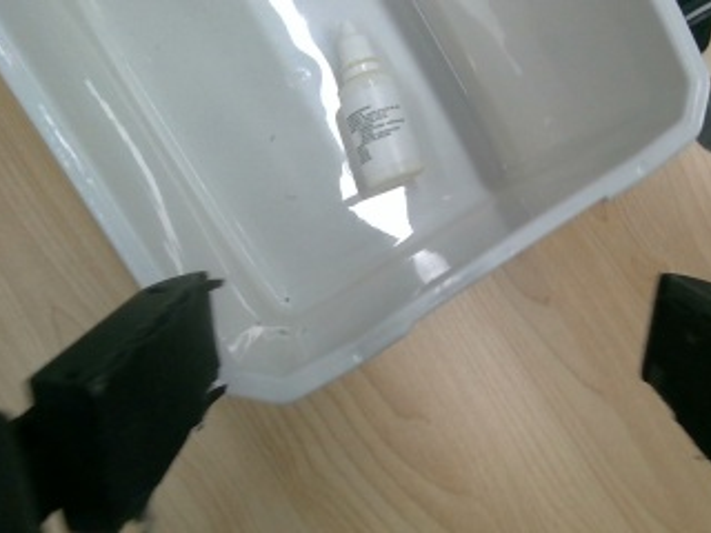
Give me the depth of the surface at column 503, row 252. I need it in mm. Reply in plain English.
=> Somewhere near 137 mm.
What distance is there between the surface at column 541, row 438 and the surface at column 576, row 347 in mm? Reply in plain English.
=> Close to 56 mm.
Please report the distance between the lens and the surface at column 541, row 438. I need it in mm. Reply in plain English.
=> 269 mm from the camera.
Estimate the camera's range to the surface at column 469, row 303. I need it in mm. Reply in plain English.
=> Somewhere near 266 mm.
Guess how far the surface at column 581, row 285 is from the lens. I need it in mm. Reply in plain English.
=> The surface at column 581, row 285 sits about 273 mm away.
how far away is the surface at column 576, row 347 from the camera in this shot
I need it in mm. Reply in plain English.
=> Close to 272 mm.
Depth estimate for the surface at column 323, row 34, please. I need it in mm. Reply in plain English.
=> 259 mm, roughly.
